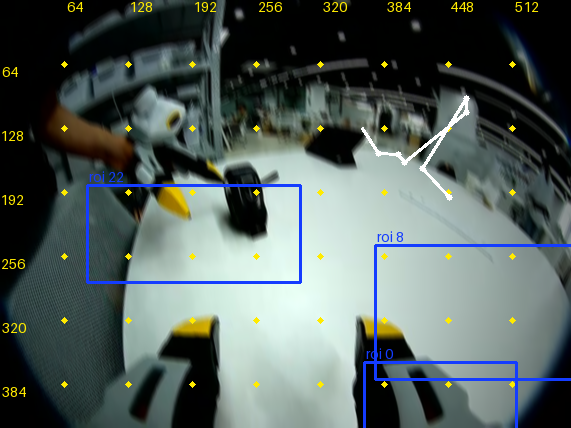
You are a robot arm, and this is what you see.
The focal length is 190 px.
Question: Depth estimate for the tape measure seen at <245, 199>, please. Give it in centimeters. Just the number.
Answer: 24.5

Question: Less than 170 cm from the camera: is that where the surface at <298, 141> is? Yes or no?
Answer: No

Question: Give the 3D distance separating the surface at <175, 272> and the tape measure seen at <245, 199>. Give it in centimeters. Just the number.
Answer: 13.2

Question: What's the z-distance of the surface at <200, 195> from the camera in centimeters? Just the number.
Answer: 36.9

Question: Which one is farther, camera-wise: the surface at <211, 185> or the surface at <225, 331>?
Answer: surface at <211, 185>

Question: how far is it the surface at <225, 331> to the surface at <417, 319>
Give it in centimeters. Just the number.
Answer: 19.9

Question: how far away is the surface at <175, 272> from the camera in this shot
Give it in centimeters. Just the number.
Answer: 20.0

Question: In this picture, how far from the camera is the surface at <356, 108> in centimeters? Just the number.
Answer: 438.1

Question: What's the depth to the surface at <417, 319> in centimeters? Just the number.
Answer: 15.1

